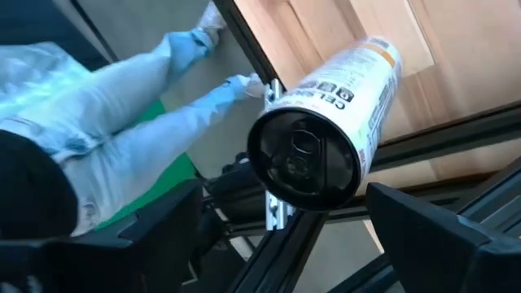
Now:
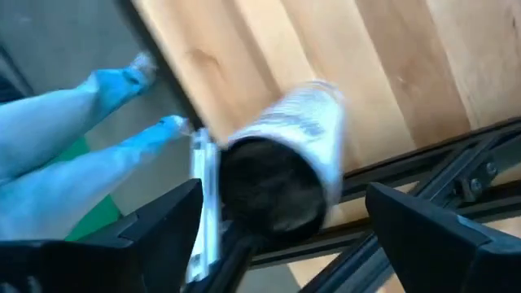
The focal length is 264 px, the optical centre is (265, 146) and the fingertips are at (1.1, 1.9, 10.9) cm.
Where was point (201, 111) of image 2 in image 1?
[273, 62]
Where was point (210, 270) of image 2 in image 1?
[287, 223]
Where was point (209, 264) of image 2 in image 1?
[288, 216]
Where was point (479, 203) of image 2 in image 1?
out of view
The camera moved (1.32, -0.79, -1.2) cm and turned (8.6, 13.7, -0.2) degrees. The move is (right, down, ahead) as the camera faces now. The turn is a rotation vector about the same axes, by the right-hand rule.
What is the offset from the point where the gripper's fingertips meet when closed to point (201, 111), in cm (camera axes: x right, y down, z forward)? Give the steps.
In image 1: (273, 62)
Lens distortion: small
Without the rotation = (273, 62) rotated by (-8.6, -13.7, 0.2) degrees = (210, 103)
Shift in x = 210 - 201 = 9 px, too small to triangulate
Depth ≈ 28.9 cm
Right of the camera = (x - centre x) * depth / focal length = (201 - 265) * 28.9 / 264 = -7.0 cm
Down from the camera = (y - centre y) * depth / focal length = (111 - 146) * 28.9 / 264 = -3.8 cm
From the fingertips = (right, down, depth) - fingertips = (-7.0, -3.8, 28.9) - (1.1, 1.9, 10.9) = (-8.1, -5.7, 18.0) cm
Between the fingers? no
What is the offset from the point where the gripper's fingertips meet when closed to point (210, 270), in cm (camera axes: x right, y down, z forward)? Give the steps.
In image 1: (287, 223)
Lens distortion: small, but the shift is too small to rely on once the turn is undone
Depth ≈ 22.3 cm
Right of the camera = (x - centre x) * depth / focal length = (210 - 265) * 22.3 / 264 = -4.6 cm
Down from the camera = (y - centre y) * depth / focal length = (270 - 146) * 22.3 / 264 = 10.5 cm
From the fingertips = (right, down, depth) - fingertips = (-4.6, 10.5, 22.3) - (1.1, 1.9, 10.9) = (-5.7, 8.6, 11.4) cm
Between the fingers? no
